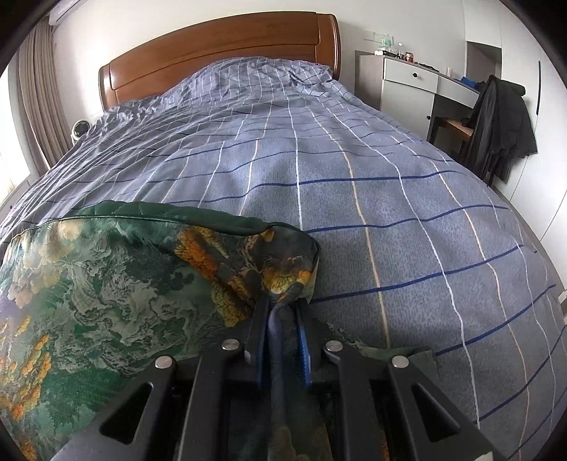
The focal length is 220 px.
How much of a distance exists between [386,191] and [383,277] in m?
0.077

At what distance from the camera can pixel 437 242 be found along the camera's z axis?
123 millimetres

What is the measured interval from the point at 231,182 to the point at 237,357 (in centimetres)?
16.9

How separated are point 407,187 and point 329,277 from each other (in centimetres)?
11.1

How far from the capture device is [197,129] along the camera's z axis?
1.295ft

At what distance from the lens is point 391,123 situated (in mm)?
358

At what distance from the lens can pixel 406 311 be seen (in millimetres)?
105

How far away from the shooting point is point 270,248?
5.18 inches

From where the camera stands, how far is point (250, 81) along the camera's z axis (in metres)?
0.848

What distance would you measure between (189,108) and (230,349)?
1.001m

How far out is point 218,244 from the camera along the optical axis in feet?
0.421

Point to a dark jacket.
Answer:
(500, 124)

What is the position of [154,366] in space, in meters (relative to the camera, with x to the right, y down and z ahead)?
(-0.046, 0.044, 0.061)

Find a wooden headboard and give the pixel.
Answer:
(215, 40)

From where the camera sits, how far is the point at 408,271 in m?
0.118

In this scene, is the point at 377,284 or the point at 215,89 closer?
the point at 377,284

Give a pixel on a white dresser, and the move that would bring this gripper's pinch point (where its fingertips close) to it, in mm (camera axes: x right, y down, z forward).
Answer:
(415, 89), offset (846, -1010, 771)

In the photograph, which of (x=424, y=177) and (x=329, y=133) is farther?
(x=329, y=133)

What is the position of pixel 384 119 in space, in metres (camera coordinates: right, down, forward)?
(0.235, -0.281, 0.390)

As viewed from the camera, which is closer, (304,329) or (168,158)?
(304,329)
